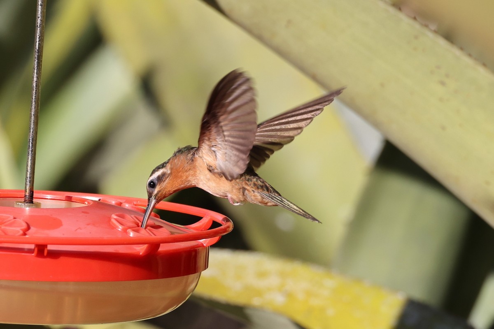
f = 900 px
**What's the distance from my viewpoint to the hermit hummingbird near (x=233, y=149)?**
43 centimeters

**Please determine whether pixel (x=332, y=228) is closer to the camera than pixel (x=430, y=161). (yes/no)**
No

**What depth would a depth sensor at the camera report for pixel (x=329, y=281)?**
52 centimeters

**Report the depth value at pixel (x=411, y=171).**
55 centimeters

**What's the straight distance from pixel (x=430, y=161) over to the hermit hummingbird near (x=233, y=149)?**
10 centimeters

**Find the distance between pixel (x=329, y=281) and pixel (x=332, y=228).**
7 centimeters

